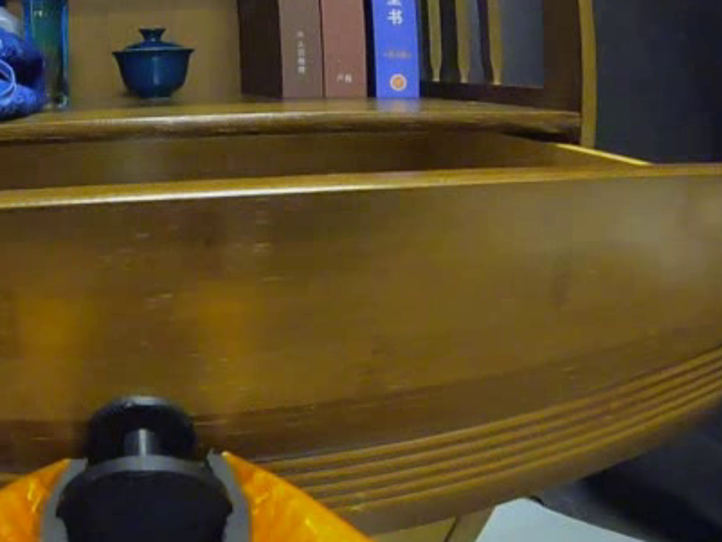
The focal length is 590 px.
camera to the teal bottle @ x=45, y=22 distance pls
Answer:
approximately 38.6cm
Kindly provide the distance between the wooden drawer @ x=141, y=325 and point x=252, y=271.
Answer:
approximately 3.0cm
Find the depth of point x=20, y=225.
Answer:
approximately 11.1cm
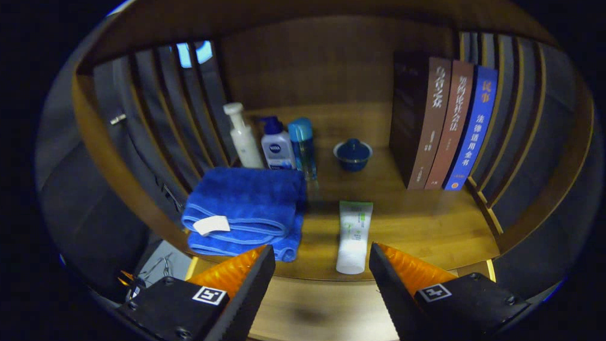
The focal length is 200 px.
camera to point x=251, y=218 distance pls
Answer:
approximately 25.6cm
Kindly provide the distance between the towel @ x=242, y=210 and point x=315, y=36.
Answer:
approximately 39.1cm
Find the depth of the towel @ x=242, y=210.
Answer:
approximately 27.0cm
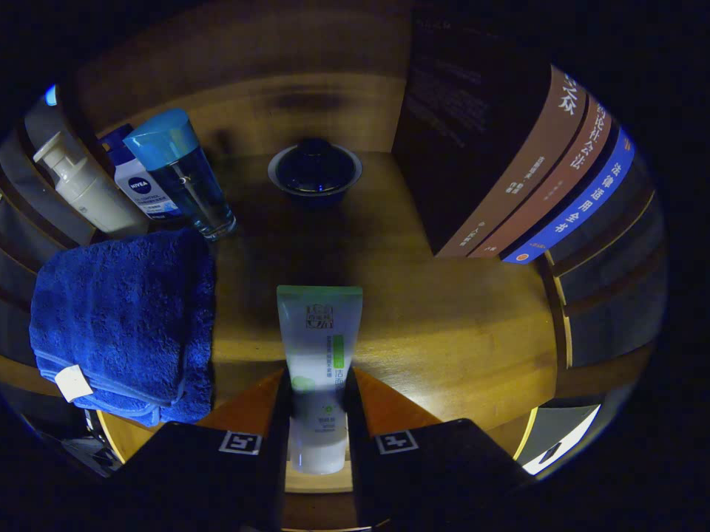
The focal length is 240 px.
camera to the blue cap @ x=166, y=137 distance pls
Answer:
approximately 8.3cm
Kindly provide the distance between the wooden countertop @ x=455, y=325 and the dark bowl @ x=315, y=174.
Answer:
approximately 18.1cm
Find the depth of point x=472, y=408.
Answer:
approximately 15.4cm
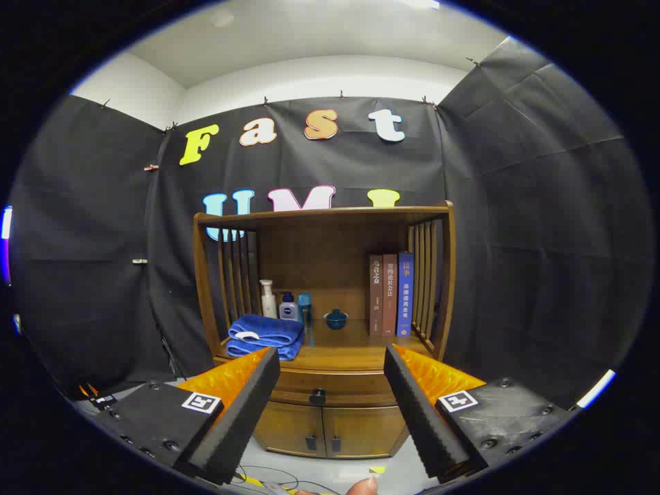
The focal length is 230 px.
camera to the countertop @ x=347, y=355 distance pls
Answer:
approximately 49.4cm
Kindly provide the distance between the drawer @ x=327, y=386 and the countertop @ x=347, y=355.
Answer:
approximately 10.5cm
Find the depth of point x=331, y=297.
Answer:
approximately 78.3cm
